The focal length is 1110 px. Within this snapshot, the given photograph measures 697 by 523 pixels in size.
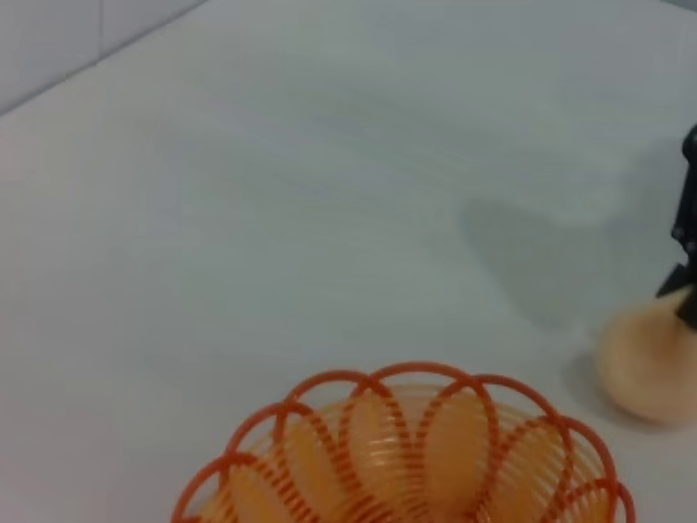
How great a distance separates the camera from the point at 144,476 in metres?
0.403

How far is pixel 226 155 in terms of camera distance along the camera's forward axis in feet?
1.929

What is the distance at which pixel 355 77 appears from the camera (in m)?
0.684

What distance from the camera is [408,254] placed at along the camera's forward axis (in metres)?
0.542

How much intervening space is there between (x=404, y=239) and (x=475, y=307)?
0.057 m

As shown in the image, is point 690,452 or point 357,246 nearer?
point 690,452

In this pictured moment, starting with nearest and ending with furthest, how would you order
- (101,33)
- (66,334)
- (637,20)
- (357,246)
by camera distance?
(66,334), (357,246), (101,33), (637,20)

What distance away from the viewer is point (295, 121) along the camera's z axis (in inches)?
24.74

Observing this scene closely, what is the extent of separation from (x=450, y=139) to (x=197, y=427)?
0.280m

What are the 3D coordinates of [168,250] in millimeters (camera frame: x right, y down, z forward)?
(-82, -5, 514)

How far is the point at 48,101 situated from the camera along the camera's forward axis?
601 mm

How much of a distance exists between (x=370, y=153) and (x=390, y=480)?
0.244 metres

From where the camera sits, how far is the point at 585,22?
81.6 cm

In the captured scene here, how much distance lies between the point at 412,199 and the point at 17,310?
21.3cm

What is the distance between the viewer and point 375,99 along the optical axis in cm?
66.7

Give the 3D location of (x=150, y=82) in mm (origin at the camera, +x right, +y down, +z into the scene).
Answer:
(-111, -100, 636)

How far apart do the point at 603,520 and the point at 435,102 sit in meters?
0.330

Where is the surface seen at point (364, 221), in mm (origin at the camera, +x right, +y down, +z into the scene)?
(8, -20, 560)

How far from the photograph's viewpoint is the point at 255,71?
26.35 inches

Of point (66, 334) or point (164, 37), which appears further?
point (164, 37)

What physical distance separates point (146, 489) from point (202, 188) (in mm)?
199

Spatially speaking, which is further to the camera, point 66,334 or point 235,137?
point 235,137

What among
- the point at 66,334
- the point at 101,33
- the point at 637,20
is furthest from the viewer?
the point at 637,20
